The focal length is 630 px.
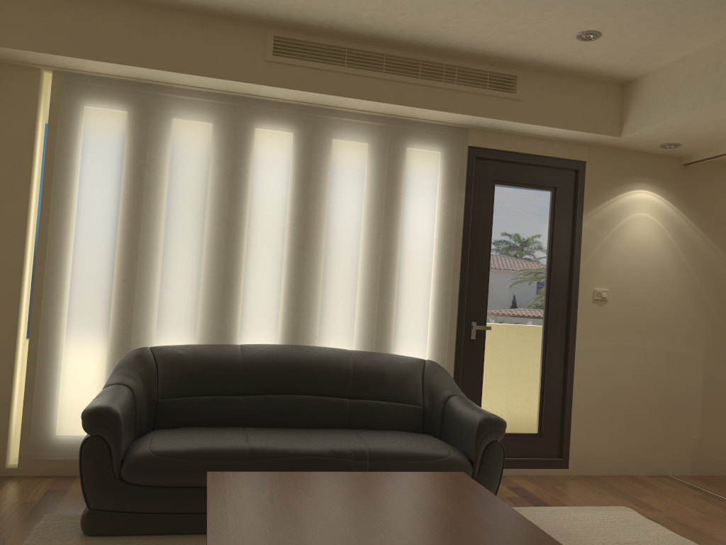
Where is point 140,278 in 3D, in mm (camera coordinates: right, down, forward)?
(-1471, 40, 4149)

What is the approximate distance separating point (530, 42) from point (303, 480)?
3073 millimetres

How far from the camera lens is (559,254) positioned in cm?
494

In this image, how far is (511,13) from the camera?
3.71 metres

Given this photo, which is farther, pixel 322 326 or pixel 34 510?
pixel 322 326

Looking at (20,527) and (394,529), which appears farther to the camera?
(20,527)

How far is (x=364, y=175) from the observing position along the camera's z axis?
14.9 ft

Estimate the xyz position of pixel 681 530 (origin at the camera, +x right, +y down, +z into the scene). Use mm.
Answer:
(1934, 1564, 3816)

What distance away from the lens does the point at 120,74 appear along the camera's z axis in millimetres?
4059

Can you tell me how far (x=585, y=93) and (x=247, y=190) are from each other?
8.47 ft

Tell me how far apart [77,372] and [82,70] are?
6.37 feet

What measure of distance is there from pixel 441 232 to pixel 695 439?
9.13 feet

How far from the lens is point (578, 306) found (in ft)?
16.2

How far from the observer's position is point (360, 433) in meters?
3.73

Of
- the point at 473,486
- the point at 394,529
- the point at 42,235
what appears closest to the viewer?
the point at 394,529

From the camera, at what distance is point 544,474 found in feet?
15.9

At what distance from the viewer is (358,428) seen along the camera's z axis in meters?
4.02

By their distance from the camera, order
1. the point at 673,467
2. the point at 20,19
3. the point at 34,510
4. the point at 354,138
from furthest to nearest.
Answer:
the point at 673,467 > the point at 354,138 > the point at 20,19 > the point at 34,510

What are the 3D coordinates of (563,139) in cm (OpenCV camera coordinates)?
(156, -103, 487)

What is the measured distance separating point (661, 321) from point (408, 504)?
352cm

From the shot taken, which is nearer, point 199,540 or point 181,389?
point 199,540

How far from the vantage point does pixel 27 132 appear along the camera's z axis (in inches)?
158

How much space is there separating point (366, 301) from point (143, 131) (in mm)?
1903
